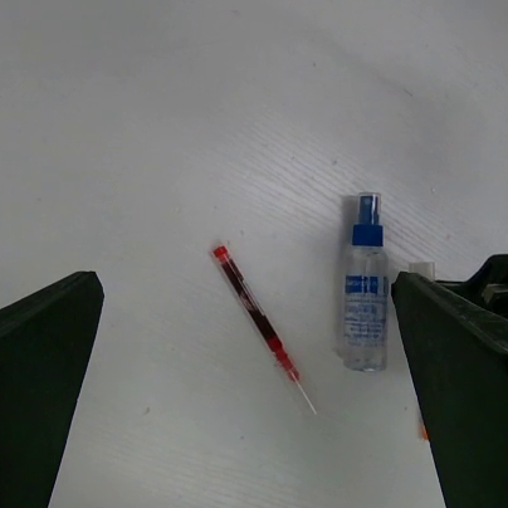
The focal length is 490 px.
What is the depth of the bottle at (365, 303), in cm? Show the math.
Physical size: about 13.1 cm
Edges: (364, 370), (367, 193)
Size in the image = sqrt((367 - 364)^2 + (370 - 193)^2) = 177 px
Depth = focal length * physical size / size in the image = 490 * 13.1 / 177 = 36.3 cm
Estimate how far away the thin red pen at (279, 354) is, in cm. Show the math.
Physical size: about 14.4 cm
Edges: (218, 248), (314, 413)
Size in the image = sqrt((314 - 218)^2 + (413 - 248)^2) = 191 px
Depth = focal length * physical size / size in the image = 490 * 14.4 / 191 = 36.9 cm
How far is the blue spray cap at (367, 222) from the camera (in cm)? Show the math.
Physical size: about 3.9 cm
Edges: (367, 193), (367, 245)
Size in the image = 245 - 193 = 52 px
Depth = focal length * physical size / size in the image = 490 * 3.9 / 52 = 36.8 cm
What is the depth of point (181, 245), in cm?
34.4
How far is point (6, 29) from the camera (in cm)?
31.7
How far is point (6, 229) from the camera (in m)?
0.314
